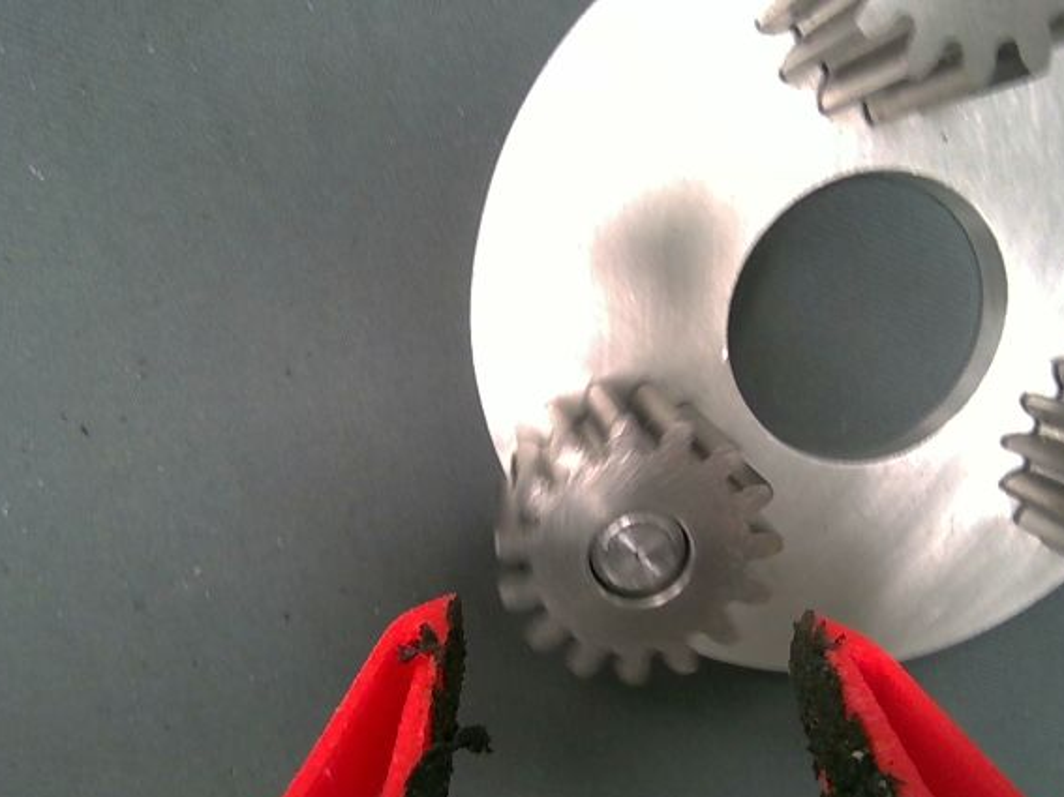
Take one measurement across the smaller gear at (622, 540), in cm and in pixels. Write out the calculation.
True span ≈ 3.8 cm
Opposite edges: (535, 613), (734, 447)
Apparent span = √((734 - 535)² + (613 - 447)²) = 259 px
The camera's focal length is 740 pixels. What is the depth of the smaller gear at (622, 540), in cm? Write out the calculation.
Distance from the camera = focal length · true span / apparent span = 740 · 3.8 / 259 = 10.9 cm
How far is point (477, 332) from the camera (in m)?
0.13
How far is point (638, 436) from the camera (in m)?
0.10
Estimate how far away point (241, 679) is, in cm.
15.0
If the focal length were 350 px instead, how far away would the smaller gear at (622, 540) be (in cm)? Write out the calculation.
Distance from the camera = focal length · true span / apparent span = 350 · 3.8 / 259 = 5.1 cm
